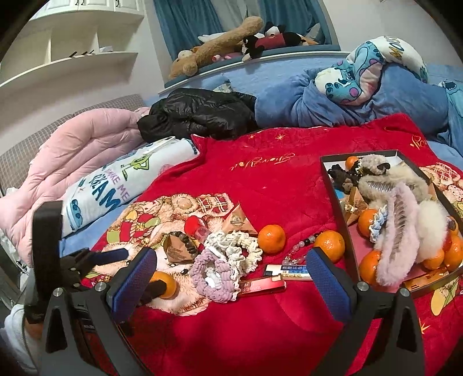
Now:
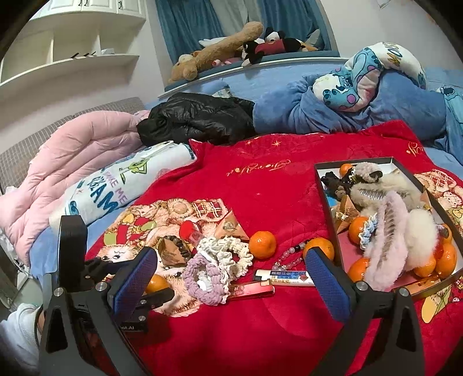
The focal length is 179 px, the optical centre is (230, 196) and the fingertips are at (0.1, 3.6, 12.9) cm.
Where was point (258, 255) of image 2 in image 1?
[267, 249]
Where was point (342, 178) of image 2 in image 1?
[349, 171]
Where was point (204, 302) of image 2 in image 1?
[213, 300]
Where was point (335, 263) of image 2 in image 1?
[346, 256]
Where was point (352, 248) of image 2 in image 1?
[362, 241]
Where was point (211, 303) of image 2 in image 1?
[220, 300]
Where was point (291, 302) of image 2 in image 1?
[303, 297]
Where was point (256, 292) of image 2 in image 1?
[267, 288]
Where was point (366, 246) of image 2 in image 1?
[376, 239]
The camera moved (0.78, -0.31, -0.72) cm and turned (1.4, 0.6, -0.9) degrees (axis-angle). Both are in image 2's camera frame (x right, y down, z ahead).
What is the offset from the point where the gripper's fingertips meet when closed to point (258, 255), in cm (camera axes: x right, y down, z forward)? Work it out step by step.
Match in image 1: (267, 249)
Lens distortion: small
Corrected for the turn = (267, 249) rotated by (-1.4, -0.6, 0.9) degrees = (264, 254)
Shift in x = 264 − 258 = 6 px, too small to triangulate
Depth ≈ 22.6 cm
Right of the camera ≈ 3.6 cm
Down from the camera ≈ 7.7 cm
Offset = (right, down, depth) − fingertips = (3.6, 7.7, 22.6) − (0.1, 3.6, 12.9) = (3.5, 4.1, 9.7) cm
Is that point where the fingertips would close? no
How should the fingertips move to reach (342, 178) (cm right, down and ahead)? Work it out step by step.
Match in image 1: (349, 171)
Lens distortion: too large to triangulate
Depth ≈ 27.7 cm
Right of the camera ≈ 20.3 cm
Down from the camera ≈ -3.3 cm
Offset = (right, down, depth) − fingertips = (20.3, -3.3, 27.7) − (0.1, 3.6, 12.9) = (20.2, -6.9, 14.8) cm
Is that point where the fingertips would close? no
